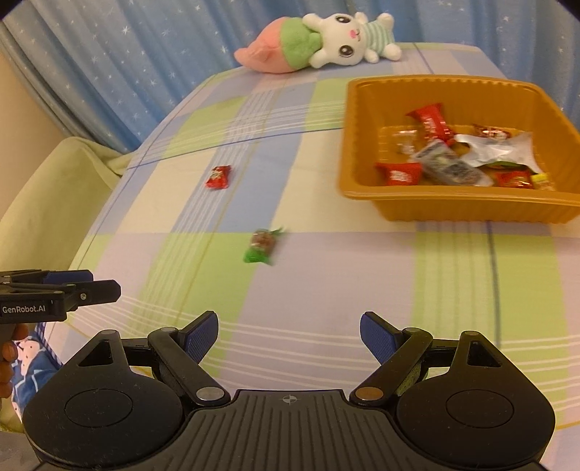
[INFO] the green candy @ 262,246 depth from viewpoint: 25.9 cm
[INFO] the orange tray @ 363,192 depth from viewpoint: 18.5 cm
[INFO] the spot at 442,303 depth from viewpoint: 18.7 cm
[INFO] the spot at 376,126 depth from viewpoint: 31.2 cm
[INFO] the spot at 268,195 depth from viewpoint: 31.4 cm
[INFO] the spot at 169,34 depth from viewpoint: 62.5 cm
